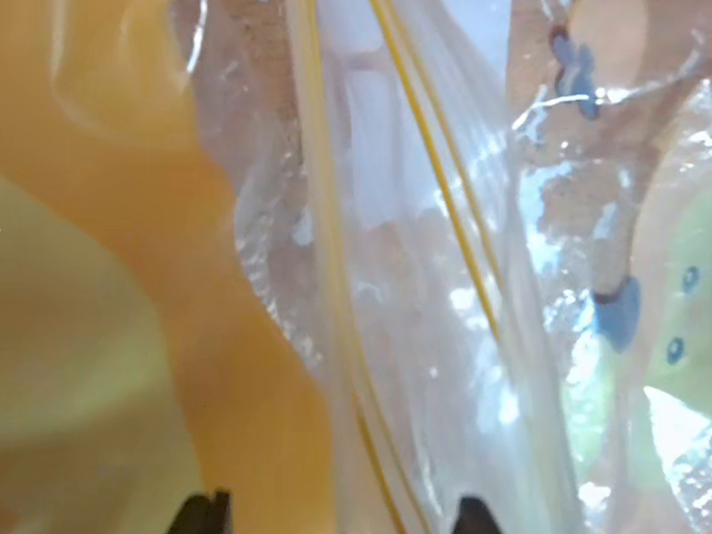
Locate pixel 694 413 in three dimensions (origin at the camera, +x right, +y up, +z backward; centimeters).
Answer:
(9.6, -3.7, -21.0)

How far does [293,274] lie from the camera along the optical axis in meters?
0.130

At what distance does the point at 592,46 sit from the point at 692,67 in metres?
0.039

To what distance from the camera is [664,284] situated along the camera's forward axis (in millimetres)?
191

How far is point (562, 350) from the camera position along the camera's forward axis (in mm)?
174

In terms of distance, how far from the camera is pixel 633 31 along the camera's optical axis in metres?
0.165

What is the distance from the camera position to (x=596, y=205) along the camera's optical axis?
17.0cm

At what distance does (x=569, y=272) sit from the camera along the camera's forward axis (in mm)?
170

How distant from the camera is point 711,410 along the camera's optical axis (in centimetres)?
21.5

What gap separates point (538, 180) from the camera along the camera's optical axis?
158 mm

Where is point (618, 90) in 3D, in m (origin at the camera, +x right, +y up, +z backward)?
(0.064, 0.041, -0.167)

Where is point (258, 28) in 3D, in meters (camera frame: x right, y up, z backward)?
(-0.017, 0.039, -0.115)

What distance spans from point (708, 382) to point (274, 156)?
0.154 m

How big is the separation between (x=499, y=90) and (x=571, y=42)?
0.079ft

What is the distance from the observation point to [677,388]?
20.3cm
